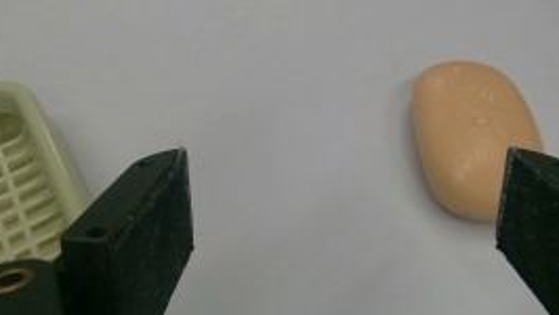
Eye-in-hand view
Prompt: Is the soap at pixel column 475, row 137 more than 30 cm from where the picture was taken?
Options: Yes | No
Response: No

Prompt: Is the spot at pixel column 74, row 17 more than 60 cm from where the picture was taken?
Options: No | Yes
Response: No

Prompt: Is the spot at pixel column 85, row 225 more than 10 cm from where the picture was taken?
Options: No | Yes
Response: No

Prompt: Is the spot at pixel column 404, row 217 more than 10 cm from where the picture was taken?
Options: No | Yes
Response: Yes

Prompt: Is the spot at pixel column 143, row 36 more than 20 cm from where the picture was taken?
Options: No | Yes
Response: Yes

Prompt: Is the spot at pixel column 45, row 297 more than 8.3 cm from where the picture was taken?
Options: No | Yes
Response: No

